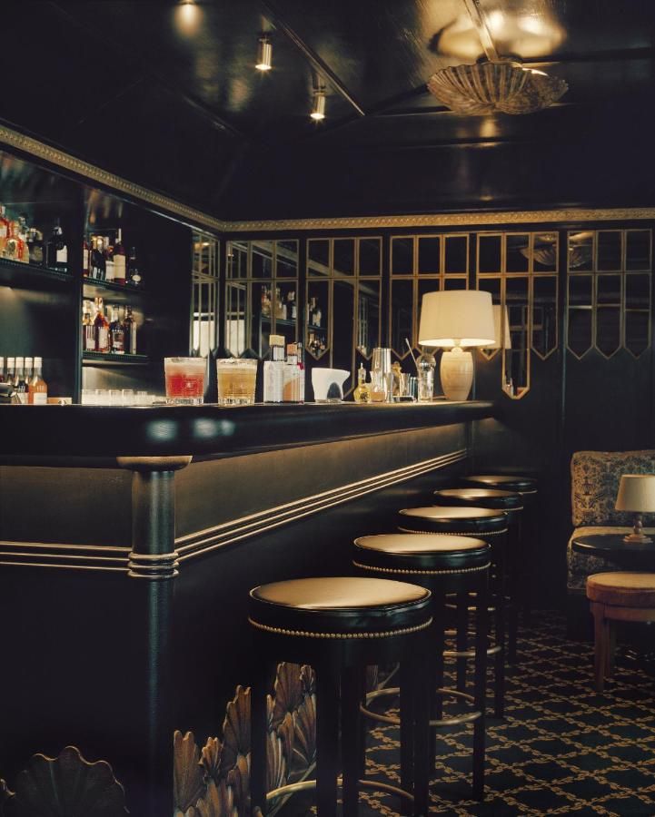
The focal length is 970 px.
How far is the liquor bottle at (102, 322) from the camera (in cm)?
571.9
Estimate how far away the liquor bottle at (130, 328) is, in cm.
605.9
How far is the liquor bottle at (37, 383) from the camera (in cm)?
502.7
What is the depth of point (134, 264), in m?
6.10
